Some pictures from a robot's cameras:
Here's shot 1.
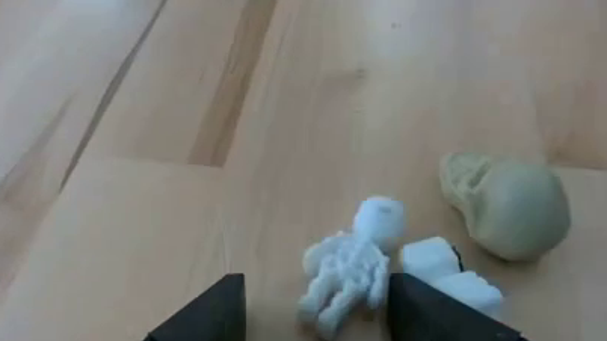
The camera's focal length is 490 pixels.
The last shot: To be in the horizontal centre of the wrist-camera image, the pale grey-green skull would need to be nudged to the left.
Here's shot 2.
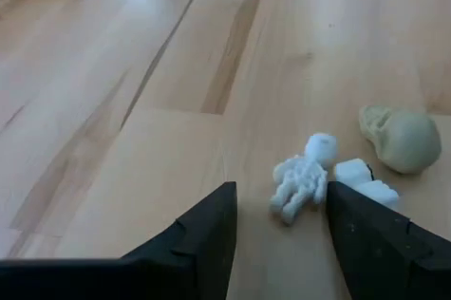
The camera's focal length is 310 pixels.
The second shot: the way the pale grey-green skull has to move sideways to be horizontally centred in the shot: left.
